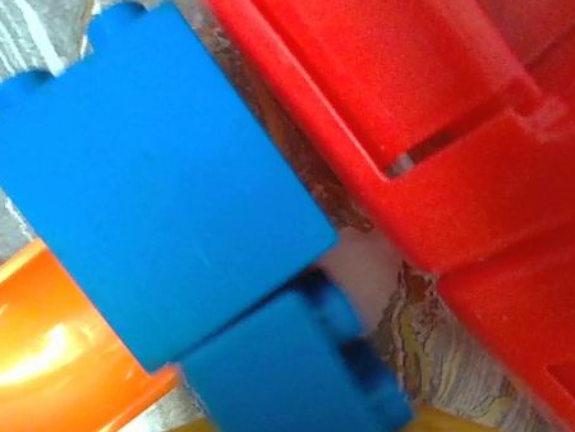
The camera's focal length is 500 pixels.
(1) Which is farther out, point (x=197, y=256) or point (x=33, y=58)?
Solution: point (x=33, y=58)
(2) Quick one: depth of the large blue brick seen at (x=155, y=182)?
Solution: 6.5 cm
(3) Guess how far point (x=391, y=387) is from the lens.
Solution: 7.1 cm
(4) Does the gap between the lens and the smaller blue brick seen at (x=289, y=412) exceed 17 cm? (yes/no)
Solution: no
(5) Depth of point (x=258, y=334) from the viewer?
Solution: 6.6 cm
